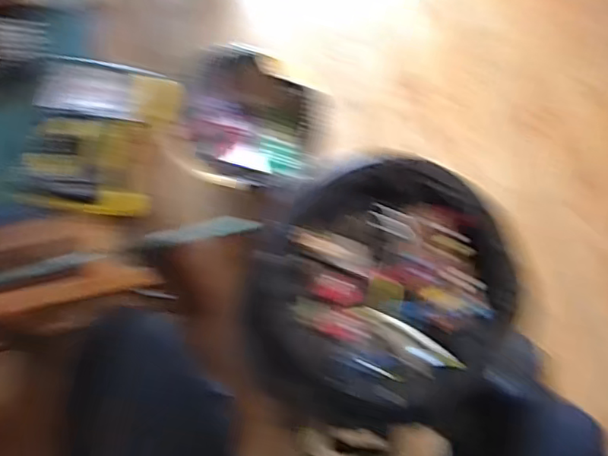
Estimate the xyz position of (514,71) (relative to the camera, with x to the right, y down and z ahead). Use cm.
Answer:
(46.2, -34.3, 126.1)

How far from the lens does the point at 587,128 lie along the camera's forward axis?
1.24 m

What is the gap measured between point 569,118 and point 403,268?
0.89 metres

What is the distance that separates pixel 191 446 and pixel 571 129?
1057mm

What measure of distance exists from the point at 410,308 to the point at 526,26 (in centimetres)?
96.6

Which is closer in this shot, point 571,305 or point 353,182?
point 353,182

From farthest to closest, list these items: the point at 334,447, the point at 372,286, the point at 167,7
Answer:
the point at 167,7, the point at 334,447, the point at 372,286

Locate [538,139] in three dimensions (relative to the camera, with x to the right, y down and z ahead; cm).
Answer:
(51.5, -19.4, 126.0)

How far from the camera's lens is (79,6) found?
48.2cm

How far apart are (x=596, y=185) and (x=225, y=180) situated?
2.684ft

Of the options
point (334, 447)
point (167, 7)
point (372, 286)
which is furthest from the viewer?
point (167, 7)

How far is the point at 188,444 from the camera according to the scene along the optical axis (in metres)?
0.56

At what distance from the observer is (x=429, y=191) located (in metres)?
0.56

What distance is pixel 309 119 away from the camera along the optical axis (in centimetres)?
97.3

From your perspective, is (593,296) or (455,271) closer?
(455,271)

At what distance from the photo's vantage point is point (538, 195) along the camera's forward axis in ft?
4.12

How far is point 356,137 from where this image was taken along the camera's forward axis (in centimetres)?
133.4

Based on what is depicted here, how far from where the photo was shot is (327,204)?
588 millimetres

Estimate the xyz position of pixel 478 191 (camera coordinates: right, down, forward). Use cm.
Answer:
(39.2, -8.1, 128.9)

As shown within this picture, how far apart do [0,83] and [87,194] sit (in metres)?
0.17

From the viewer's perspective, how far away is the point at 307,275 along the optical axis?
0.55 metres

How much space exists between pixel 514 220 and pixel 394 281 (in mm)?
804

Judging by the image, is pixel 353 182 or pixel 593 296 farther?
pixel 593 296
